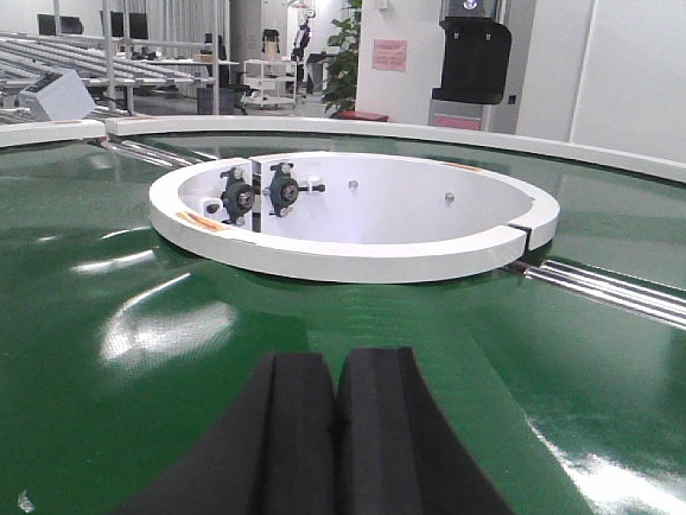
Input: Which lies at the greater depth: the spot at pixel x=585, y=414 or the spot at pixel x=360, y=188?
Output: the spot at pixel x=360, y=188
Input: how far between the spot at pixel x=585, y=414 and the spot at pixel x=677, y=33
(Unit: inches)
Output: about 125.5 inches
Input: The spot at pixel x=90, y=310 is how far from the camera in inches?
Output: about 20.7 inches
